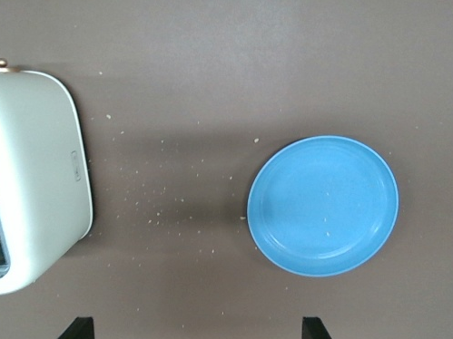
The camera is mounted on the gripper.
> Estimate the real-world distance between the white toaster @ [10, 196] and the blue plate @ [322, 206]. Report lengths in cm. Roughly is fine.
The blue plate @ [322, 206] lies at a distance from the white toaster @ [10, 196] of about 37 centimeters.
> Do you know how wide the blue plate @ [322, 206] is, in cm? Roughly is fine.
The estimated width of the blue plate @ [322, 206] is 20 centimeters.
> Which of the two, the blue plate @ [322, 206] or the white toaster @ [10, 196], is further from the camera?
Depth comparison of the blue plate @ [322, 206] and the white toaster @ [10, 196]: the farther is the blue plate.
